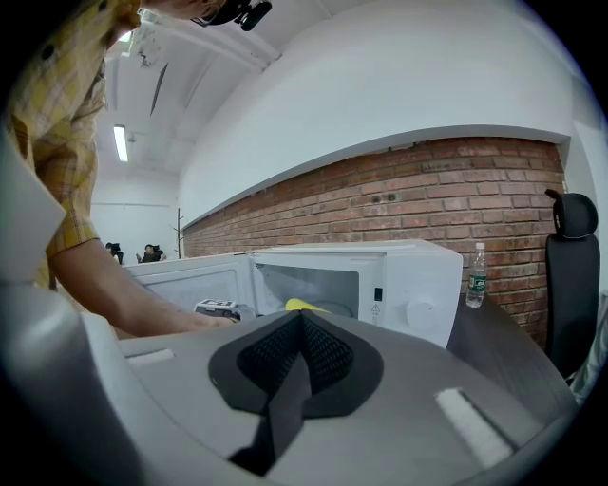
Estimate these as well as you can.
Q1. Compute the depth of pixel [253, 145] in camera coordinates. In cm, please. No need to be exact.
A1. ~95 cm

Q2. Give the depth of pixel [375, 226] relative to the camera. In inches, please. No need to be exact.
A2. ~25 in

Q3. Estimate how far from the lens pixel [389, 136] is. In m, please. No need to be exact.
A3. ~0.46 m

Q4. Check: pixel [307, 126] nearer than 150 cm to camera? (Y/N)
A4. Y

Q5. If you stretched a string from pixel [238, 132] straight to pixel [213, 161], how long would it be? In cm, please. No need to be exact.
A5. ~58 cm

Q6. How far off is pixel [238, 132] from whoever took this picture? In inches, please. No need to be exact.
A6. ~43 in

